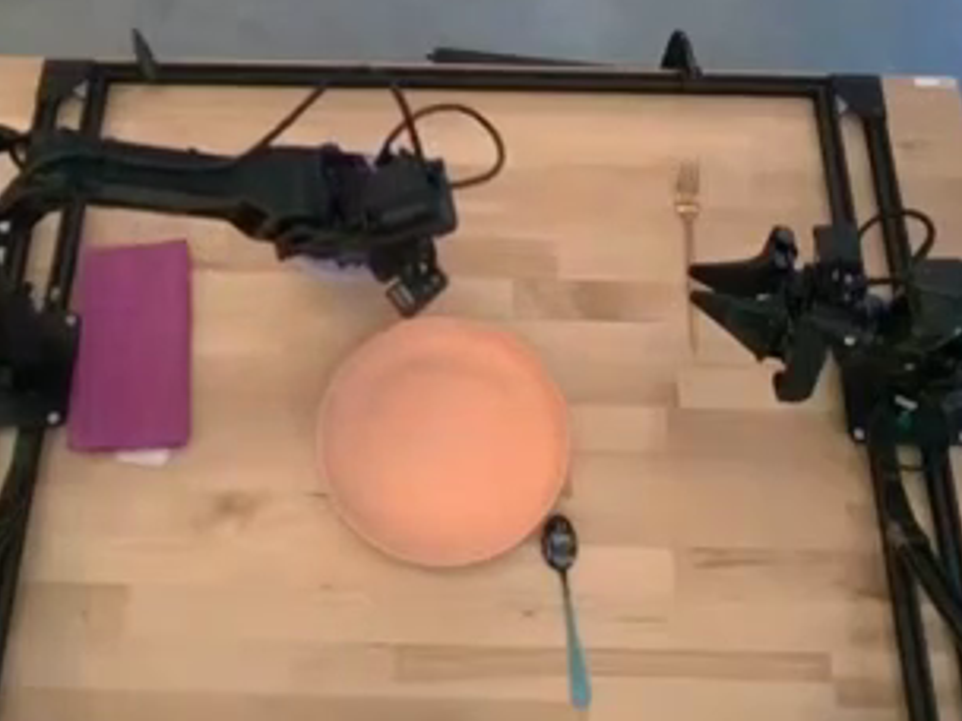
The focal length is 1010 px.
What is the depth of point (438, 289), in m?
0.933
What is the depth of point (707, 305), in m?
0.860
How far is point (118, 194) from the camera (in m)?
0.718
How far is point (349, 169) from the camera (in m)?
0.829
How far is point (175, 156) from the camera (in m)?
0.746
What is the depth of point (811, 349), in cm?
79.0
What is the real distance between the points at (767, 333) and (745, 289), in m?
0.069
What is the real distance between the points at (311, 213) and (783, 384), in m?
0.400
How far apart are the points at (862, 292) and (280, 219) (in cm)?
46.7
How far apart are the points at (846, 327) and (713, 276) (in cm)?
11.8
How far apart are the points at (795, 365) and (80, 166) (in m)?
0.560
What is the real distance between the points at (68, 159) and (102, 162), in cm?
2.5
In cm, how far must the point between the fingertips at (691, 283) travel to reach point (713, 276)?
2.9
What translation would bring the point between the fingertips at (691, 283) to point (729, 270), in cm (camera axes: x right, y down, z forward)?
3.6, -1.1, 1.1
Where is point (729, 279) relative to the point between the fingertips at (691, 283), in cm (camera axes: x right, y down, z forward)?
3.8, -0.2, 1.7
